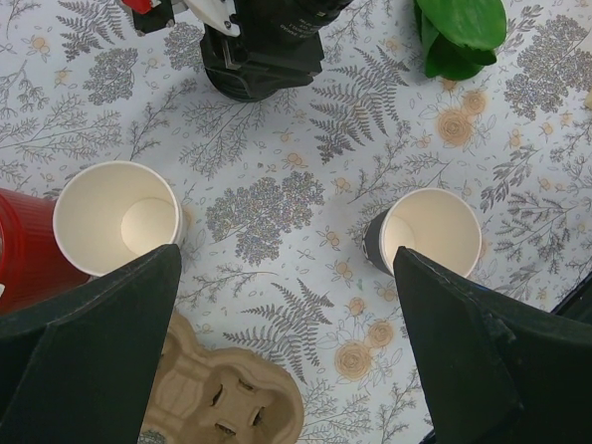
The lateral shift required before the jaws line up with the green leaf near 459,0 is 0.17 metres to the right.
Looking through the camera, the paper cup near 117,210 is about 0.37 metres away.
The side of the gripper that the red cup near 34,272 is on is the left.
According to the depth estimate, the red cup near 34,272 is 0.28 metres from the camera.
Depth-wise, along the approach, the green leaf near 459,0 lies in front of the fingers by 0.34 metres.
